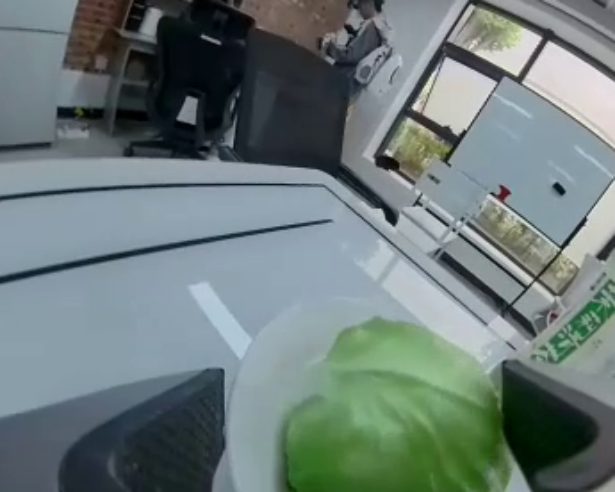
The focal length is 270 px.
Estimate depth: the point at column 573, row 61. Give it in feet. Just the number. 4.7
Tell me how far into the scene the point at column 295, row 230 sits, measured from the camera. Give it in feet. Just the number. 0.9
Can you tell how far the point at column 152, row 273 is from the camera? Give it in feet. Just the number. 0.5
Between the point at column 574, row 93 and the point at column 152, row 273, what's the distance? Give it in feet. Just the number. 10.6
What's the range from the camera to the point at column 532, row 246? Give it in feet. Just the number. 6.7
